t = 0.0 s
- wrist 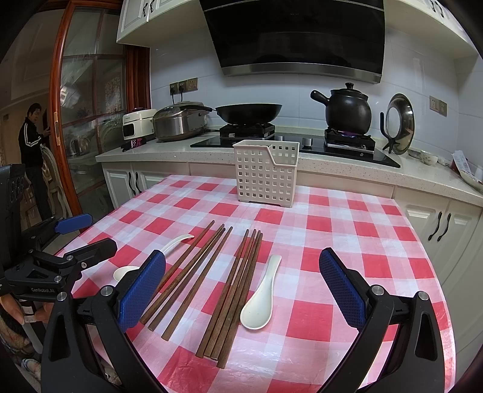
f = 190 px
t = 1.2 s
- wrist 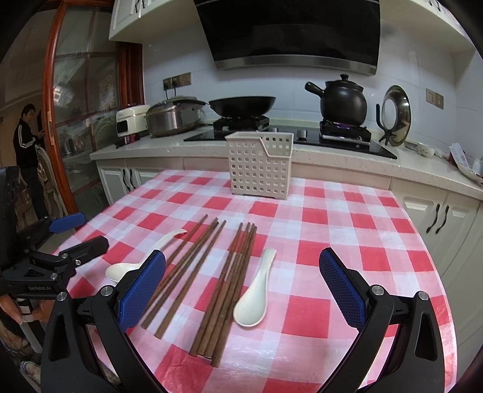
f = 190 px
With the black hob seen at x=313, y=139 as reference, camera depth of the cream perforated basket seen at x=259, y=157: closer.
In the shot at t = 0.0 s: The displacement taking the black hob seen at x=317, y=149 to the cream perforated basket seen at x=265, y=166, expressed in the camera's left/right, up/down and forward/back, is 20.6 cm left, 9.7 cm down and 17.4 cm back.
